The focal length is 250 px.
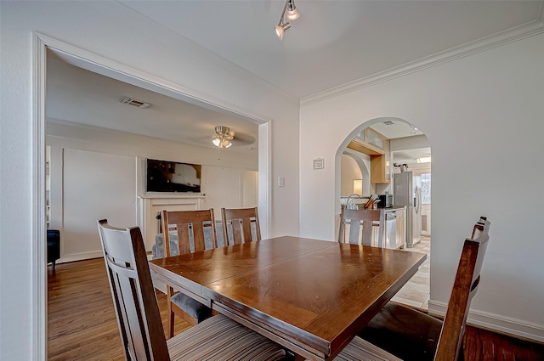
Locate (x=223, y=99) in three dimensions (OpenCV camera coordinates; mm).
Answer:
(-480, -793, 2414)

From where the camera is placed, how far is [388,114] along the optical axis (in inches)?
105

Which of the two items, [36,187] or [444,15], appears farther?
[444,15]

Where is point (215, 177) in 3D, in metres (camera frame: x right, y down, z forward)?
(-1.51, -0.09, 6.57)

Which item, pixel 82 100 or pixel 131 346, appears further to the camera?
pixel 82 100

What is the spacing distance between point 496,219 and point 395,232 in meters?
2.50

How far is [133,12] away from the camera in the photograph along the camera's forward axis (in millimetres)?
1777

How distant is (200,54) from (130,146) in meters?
3.69

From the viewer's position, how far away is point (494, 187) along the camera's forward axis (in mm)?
2088

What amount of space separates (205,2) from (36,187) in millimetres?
1571

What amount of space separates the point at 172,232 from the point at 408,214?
491 cm

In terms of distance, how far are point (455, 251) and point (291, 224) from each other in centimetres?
173

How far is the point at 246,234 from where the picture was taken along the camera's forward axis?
2115mm

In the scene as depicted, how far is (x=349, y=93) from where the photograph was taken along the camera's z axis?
117 inches

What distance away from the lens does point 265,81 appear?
2.85 metres

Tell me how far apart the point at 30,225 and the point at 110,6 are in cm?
149

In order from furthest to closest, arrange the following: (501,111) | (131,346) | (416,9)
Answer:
(501,111) → (416,9) → (131,346)

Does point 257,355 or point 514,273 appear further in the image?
point 514,273

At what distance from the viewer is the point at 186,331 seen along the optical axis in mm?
1107

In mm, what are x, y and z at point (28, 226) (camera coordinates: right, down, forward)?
(-1336, 252, 1350)

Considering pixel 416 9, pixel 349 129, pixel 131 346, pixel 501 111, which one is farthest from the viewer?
pixel 349 129

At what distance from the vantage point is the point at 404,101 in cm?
259

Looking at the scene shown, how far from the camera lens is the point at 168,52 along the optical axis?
2021 millimetres
